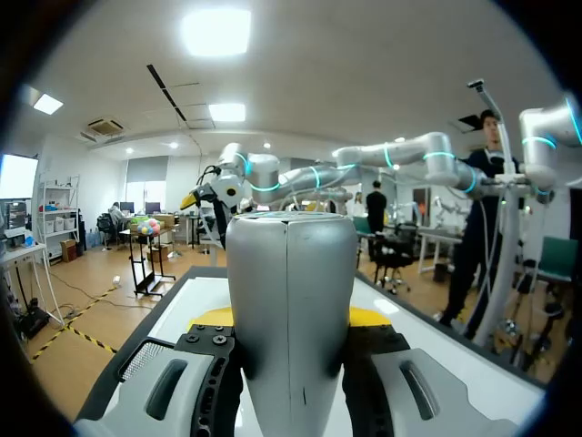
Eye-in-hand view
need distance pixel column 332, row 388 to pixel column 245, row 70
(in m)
2.56 m
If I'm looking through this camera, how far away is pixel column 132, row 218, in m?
1.70 m
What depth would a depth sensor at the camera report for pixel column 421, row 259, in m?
2.86 m
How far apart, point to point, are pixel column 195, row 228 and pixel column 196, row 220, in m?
0.19 m
